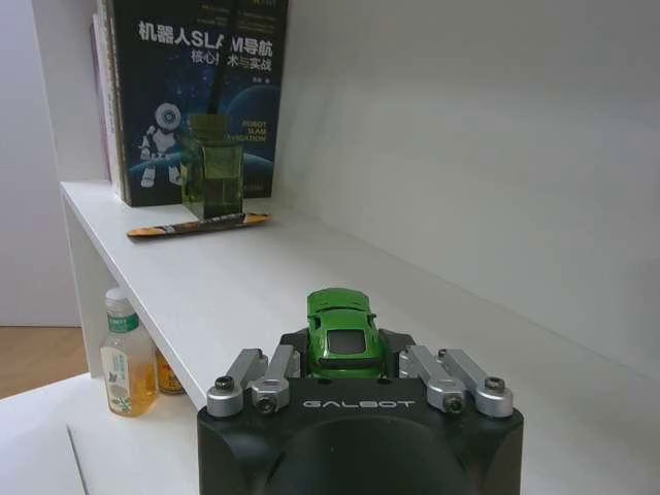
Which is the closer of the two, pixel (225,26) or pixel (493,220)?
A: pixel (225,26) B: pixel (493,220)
B
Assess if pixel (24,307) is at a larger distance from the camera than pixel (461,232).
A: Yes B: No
A
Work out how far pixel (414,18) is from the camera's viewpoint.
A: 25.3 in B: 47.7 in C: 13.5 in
C
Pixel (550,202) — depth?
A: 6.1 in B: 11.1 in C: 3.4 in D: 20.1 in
B
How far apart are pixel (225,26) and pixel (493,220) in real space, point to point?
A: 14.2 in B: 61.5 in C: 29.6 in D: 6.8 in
A
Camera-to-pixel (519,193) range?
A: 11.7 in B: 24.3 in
A
